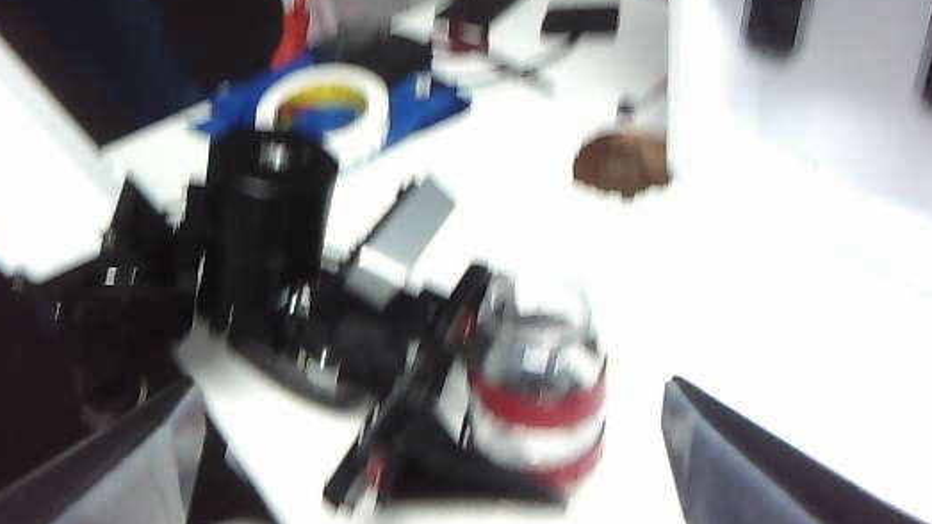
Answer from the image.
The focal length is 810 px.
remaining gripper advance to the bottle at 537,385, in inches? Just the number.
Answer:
7.6
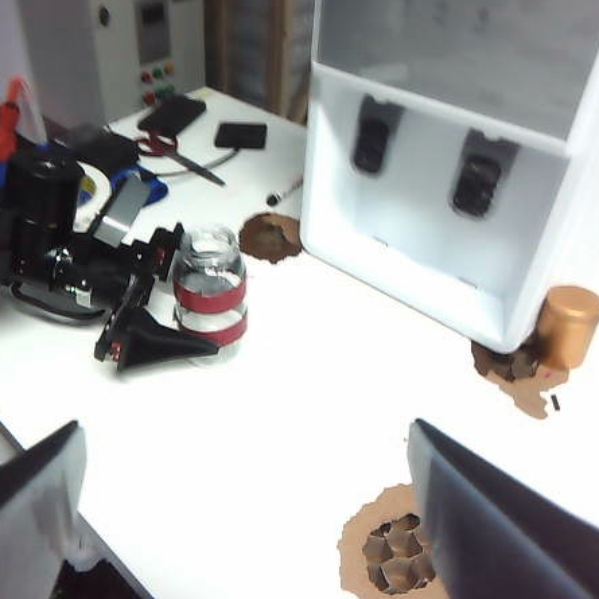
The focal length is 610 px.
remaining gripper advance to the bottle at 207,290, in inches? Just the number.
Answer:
14.3
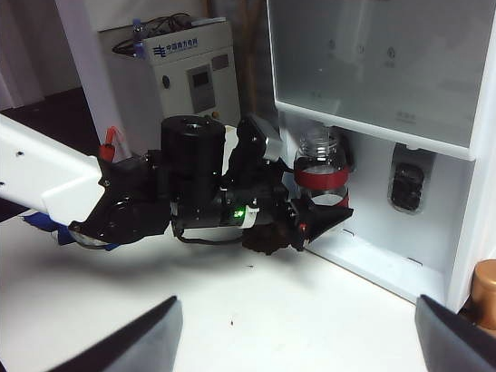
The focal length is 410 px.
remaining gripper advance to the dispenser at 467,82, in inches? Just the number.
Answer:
10.7
